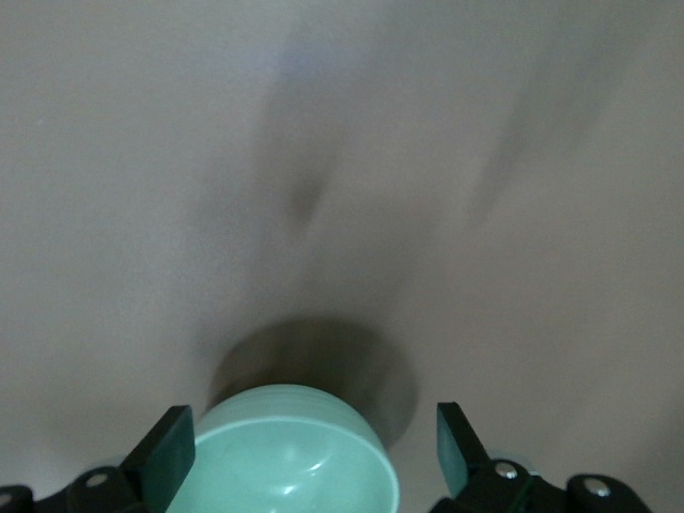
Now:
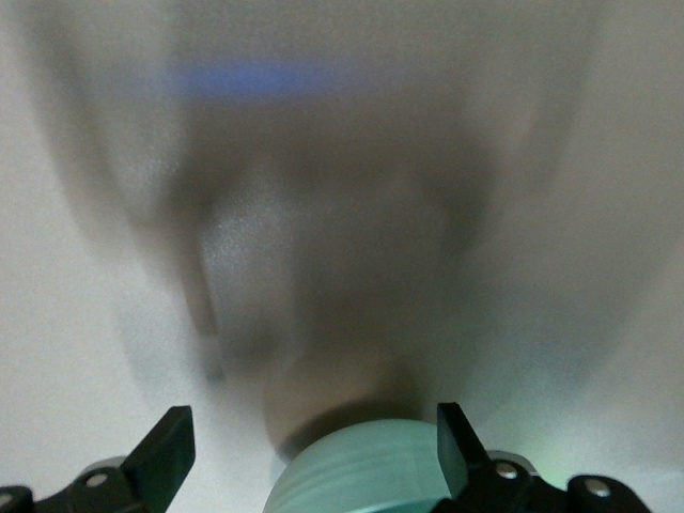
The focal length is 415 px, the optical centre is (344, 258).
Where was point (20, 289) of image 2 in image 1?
[120, 175]
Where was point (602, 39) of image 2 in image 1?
[509, 155]
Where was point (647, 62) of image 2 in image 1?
[531, 177]
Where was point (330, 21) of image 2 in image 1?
[372, 92]
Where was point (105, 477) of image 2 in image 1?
on the gripper
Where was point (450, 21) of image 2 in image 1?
[432, 115]
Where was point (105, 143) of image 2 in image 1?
[227, 107]
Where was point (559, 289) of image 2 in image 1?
[463, 318]
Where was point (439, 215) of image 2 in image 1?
[398, 228]
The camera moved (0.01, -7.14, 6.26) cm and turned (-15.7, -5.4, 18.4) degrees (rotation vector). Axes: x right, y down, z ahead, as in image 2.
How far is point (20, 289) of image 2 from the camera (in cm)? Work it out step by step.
Match in image 1: (120, 175)
Lens distortion: small
Corrected for the turn = (120, 175) rotated by (15.7, 5.4, -18.4) degrees = (121, 130)
Shift in y = 130 - 289 = -159 px
Pixels from centre = 130 - 258 = -128 px
Depth = (focal length * move down - pixels from centre * move ahead) / shift = (415 * (-7.14) - (-128) * 6.26) / (-159) = (-2963.1 - (-801.28)) / (-159) = -2161.82 / (-159) = 13.6 cm
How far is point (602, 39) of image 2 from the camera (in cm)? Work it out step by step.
Match in image 1: (509, 155)
Lens distortion: small
Corrected for the turn = (509, 155) rotated by (15.7, 5.4, -18.4) degrees = (513, -50)
Shift in x = 513 - 602 = -89 px
Pixels from centre = 513 - 344 = 169 px
Depth = (focal length * move right - pixels from centre * move ahead) / shift = (415 * 0.01 - 169 * 6.26) / (-89) = (4.15 - 1057.94) / (-89) = -1053.79 / (-89) = 11.8 cm
